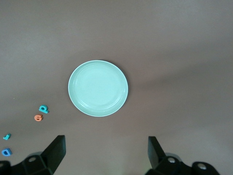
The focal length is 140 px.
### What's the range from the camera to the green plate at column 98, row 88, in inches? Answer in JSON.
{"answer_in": 19.2}

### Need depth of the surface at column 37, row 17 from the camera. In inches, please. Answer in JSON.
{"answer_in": 16.4}

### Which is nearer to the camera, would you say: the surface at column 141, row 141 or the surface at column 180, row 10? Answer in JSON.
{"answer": "surface at column 180, row 10"}

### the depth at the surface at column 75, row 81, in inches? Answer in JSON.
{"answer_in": 18.5}

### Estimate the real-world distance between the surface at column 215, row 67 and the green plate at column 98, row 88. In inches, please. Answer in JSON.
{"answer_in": 16.1}

